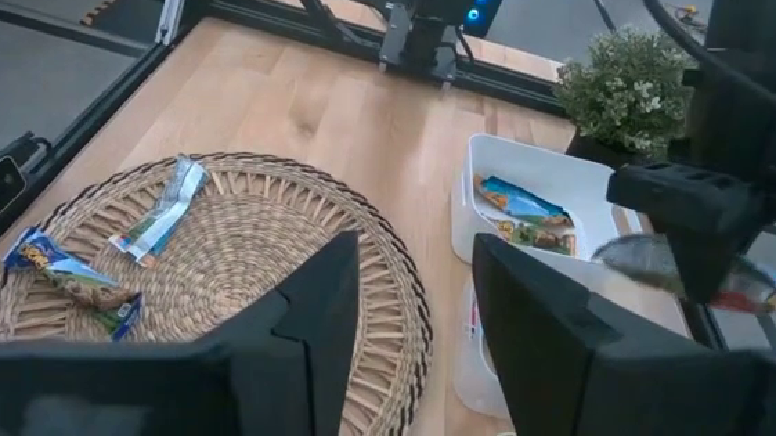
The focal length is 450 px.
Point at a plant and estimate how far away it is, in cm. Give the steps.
Position in the image: (621, 94)
Edges: (610, 145), (636, 31)
Span in pixels = √((636 − 610)² + (145 − 31)²) = 117 px
Actual span ≈ 13.8 cm
Distance = focal length × actual span / span in pixels = 450 × 13.8 / 117 = 53.1 cm
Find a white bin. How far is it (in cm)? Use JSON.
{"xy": [563, 179], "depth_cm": 55.3}
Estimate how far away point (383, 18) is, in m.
0.822
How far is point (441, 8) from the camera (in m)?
0.645
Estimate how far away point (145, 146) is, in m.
0.509
